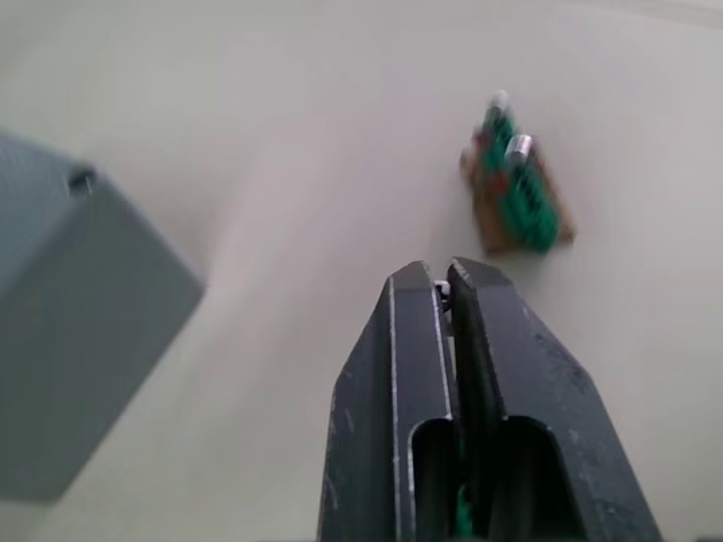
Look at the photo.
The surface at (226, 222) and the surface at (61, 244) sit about 6.9 centimetres from each other.
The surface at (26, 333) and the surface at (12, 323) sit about 0.4 centimetres from each other.
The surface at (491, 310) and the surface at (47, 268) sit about 9.4 centimetres from each other.
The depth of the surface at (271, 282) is 16.6 centimetres.
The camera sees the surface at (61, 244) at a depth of 11.5 centimetres.
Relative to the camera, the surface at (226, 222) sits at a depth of 18.1 centimetres.
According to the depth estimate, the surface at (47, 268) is 11.4 centimetres from the camera.
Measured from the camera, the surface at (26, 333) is 11.6 centimetres away.
